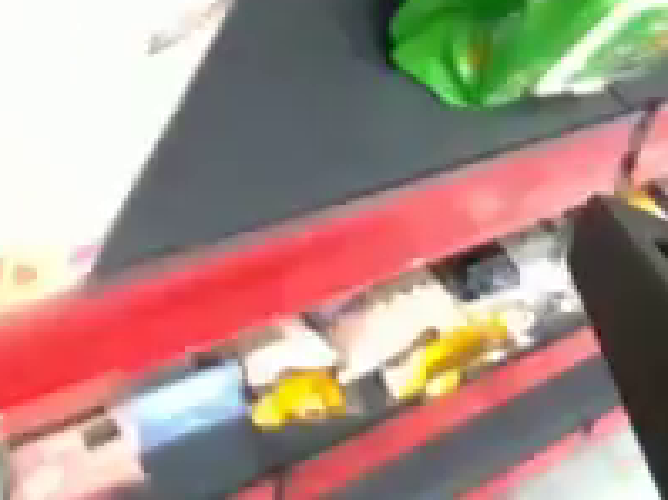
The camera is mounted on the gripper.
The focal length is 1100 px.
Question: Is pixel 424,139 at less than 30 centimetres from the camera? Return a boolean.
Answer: false

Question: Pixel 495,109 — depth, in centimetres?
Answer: 57.7 centimetres

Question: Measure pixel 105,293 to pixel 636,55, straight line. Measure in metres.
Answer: 0.351 metres

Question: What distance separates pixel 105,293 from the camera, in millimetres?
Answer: 375 millimetres

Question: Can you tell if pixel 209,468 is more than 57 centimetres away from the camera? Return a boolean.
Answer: true

